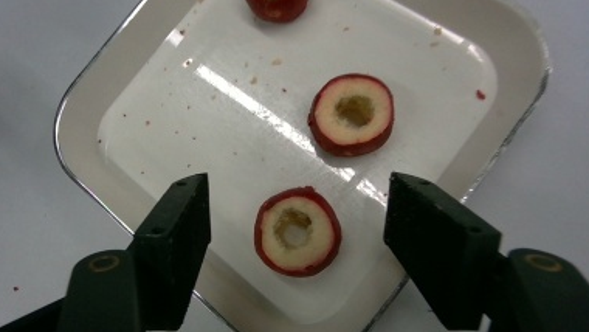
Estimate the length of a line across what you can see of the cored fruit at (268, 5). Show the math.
Actual size ≈ 2.4 cm
Edge pixels: (248, 5), (306, 5)
Size in the image = 306 - 248 = 58 px
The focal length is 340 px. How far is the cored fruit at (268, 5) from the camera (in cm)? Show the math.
Distance from the camera = focal length * actual size / size in the image = 340 * 2.4 / 58 = 14.1 cm
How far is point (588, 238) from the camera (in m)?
0.117
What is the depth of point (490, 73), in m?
0.129
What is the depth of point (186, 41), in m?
0.157
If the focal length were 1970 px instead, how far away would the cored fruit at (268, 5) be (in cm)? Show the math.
Distance from the camera = focal length * actual size / size in the image = 1970 * 2.4 / 58 = 81.5 cm
